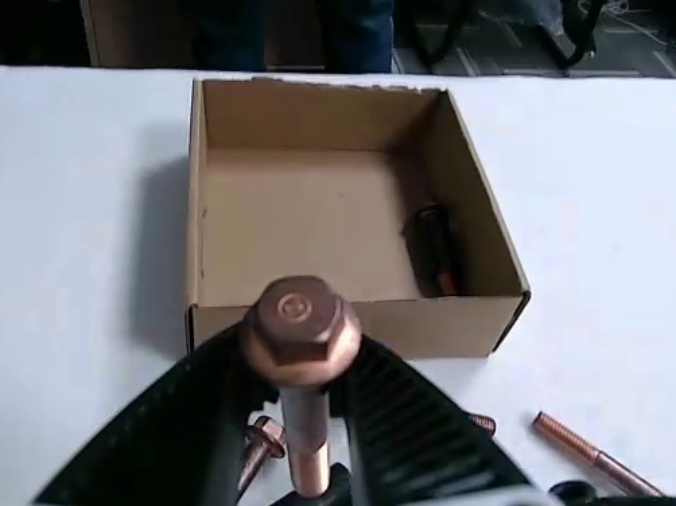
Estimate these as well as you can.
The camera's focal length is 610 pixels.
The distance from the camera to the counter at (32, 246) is 325 mm.
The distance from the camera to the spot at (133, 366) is 290 mm.
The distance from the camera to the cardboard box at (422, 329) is 304 mm.
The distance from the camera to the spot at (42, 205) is 344 mm.
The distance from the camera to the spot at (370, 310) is 290 mm.
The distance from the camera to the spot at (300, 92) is 371 mm.
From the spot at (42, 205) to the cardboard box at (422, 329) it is 223 mm.
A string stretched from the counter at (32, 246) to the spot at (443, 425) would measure 293 mm.
